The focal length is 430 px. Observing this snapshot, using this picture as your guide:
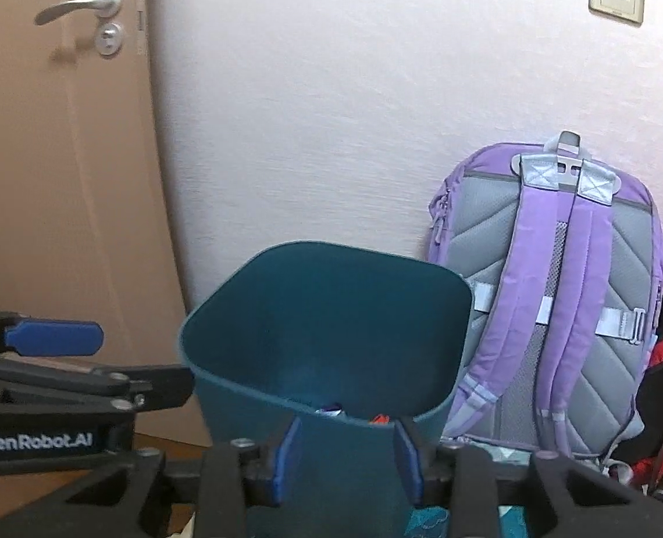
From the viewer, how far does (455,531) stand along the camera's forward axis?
5.7cm

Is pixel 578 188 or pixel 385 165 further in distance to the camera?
pixel 385 165

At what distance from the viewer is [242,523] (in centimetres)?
6.0

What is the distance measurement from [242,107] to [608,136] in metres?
0.585

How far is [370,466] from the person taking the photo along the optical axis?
0.916 ft

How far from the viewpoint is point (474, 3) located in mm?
506

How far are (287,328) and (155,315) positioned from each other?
43.4 centimetres

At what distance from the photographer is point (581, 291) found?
46.8cm

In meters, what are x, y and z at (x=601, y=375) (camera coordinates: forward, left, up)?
(0.474, -0.353, -0.130)

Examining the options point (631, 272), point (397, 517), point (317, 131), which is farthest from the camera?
point (317, 131)

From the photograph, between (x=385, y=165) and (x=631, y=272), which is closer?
(x=631, y=272)

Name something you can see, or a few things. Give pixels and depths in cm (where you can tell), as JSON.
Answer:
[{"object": "door", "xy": [39, 161], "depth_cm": 65.8}, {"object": "purplish scrap", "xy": [330, 409]}]

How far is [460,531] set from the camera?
0.185ft

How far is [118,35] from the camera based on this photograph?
527 mm

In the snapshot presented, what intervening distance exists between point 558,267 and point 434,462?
493 millimetres

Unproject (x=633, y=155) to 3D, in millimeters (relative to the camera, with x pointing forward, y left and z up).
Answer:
(515, -443, 185)

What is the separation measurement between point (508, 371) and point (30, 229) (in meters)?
0.910

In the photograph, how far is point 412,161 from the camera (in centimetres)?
65.5
